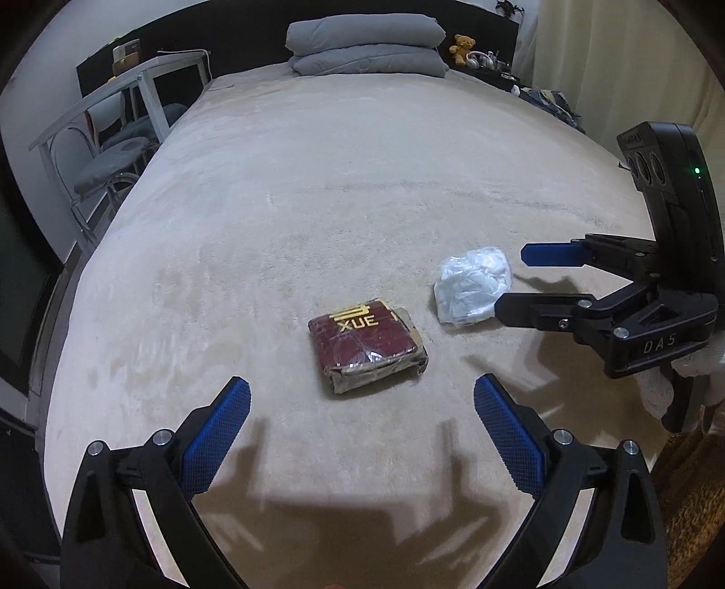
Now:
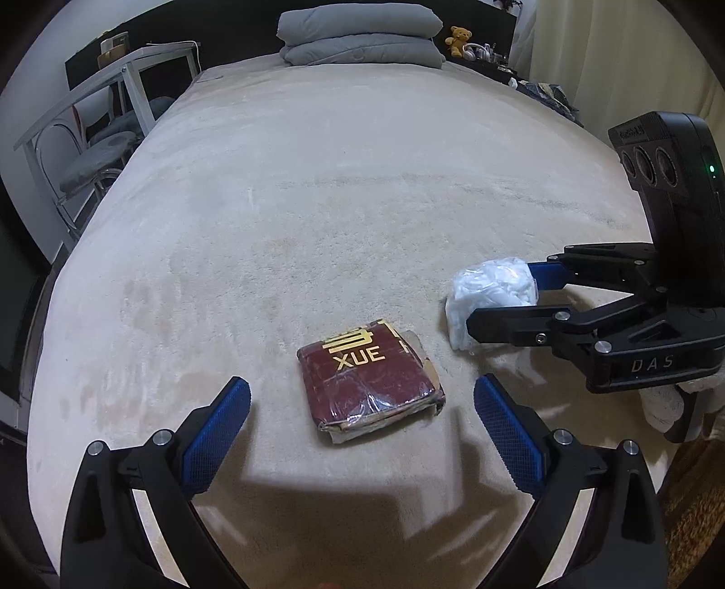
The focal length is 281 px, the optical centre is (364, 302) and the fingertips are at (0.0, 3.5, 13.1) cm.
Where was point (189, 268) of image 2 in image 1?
[216, 258]
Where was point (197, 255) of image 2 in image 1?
[224, 247]
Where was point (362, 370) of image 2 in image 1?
[360, 331]
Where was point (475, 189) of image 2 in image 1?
[465, 193]
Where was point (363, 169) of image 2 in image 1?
[367, 176]
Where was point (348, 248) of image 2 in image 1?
[352, 243]
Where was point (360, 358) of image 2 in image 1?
[359, 324]
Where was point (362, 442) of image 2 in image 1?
[359, 396]
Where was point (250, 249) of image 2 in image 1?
[269, 243]
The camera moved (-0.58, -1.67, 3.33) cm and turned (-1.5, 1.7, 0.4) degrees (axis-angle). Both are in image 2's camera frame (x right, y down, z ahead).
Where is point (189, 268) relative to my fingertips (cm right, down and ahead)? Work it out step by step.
Match in image 1: (216, 258)
Lens distortion: too large to triangulate
Estimated depth ≈ 16.1 cm
Right of the camera ≈ -11.7 cm
Down from the camera ≈ -2.3 cm
Offset = (right, down, depth) − fingertips = (-11.7, -2.3, 16.1) − (0.0, 3.5, 13.1) = (-11.7, -5.8, 3.0) cm
If I closed now, would that point be between the fingertips? no
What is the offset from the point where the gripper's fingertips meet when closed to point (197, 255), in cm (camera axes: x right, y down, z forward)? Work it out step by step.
Match in image 1: (224, 247)
Lens distortion: large, but it mostly cancels out here
Corrected for the turn = (224, 247) rotated by (1.5, -1.7, -0.4) degrees = (212, 239)
Parallax in y = 239 − 255 = -16 px
Pixels from centre = 239 − 302 = -63 px
Depth = (focal length × move down − pixels from centre × move ahead) / parallax = (281 × (-1.67) − (-63) × 3.33) / (-16) = (-469.27 − (-209.79)) / (-16) = -259.48 / (-16) = 16.2 cm
Right of the camera ≈ -11.1 cm
Down from the camera ≈ -3.2 cm
Offset = (right, down, depth) − fingertips = (-11.1, -3.2, 16.2) − (0.0, 3.5, 13.1) = (-11.1, -6.7, 3.1) cm
If I closed now, would that point be between the fingertips? no
